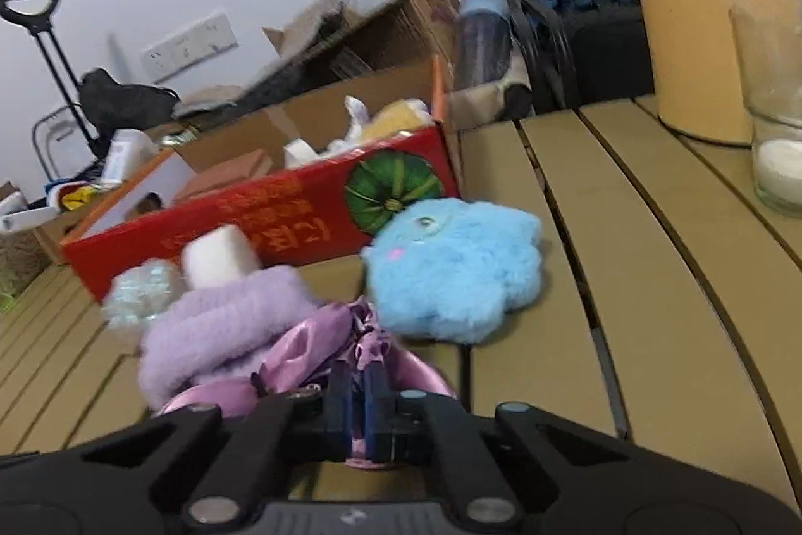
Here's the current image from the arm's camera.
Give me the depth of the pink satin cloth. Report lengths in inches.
Roughly 6.0 inches
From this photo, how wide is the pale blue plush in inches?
Roughly 3.2 inches
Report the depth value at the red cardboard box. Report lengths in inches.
Roughly 11.5 inches
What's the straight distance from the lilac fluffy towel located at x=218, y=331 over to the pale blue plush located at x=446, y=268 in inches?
Roughly 4.3 inches
